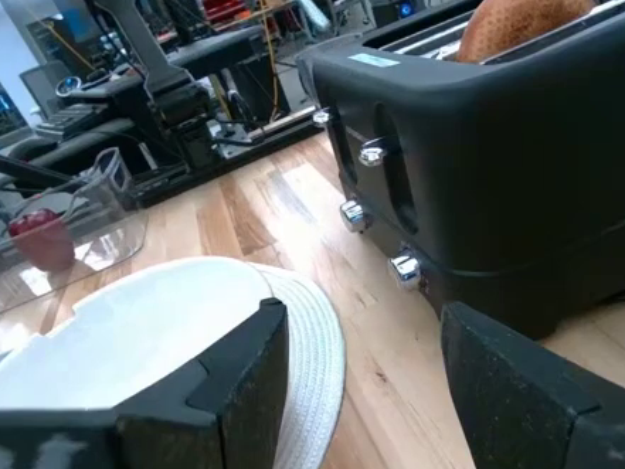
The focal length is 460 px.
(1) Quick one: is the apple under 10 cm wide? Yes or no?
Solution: Yes
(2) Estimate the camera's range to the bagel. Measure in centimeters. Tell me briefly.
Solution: Relative to the camera, the bagel sits at a depth of 28.2 cm.
